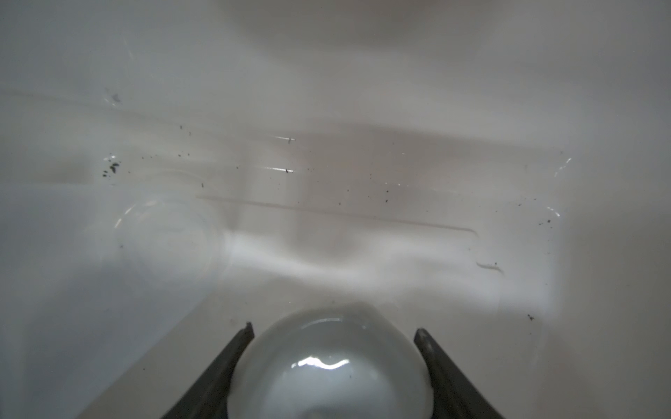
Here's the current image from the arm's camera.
1. Does the point at 182,59 sit beyond the 200 millimeters mark from the camera? Return a boolean.
False
2. how far away is the point at 182,158 from the camera in this shot
[millimetres]
134 millimeters.
3. Work out how far the point at 258,56 is from the camera's viewpoint. [millimetres]
127 millimeters.
4. what is distance of the point at 567,294 to the camera
[millimetres]
147 millimeters.
5. How far away does the point at 92,43 sit from the point where this was shot, in millimetres?
125 millimeters.
